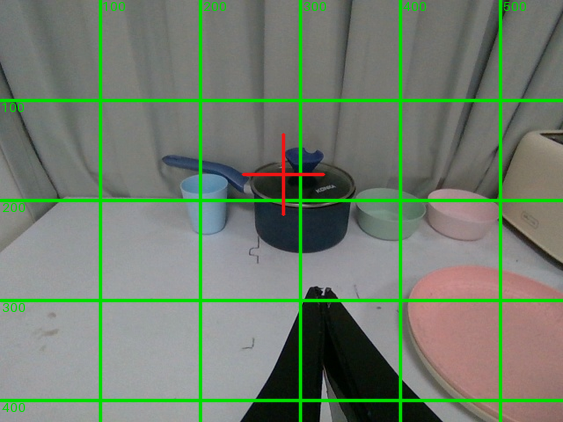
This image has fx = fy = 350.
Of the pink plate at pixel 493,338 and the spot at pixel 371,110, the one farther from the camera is the spot at pixel 371,110.
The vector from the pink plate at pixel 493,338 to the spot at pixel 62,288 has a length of 55.5cm.
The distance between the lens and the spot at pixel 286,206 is 50.6cm.
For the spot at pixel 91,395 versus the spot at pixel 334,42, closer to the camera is the spot at pixel 91,395.
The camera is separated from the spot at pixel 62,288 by 48.2cm.
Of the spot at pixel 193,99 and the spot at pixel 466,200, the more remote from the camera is the spot at pixel 466,200.
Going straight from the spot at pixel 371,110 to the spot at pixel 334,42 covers 12.3cm.
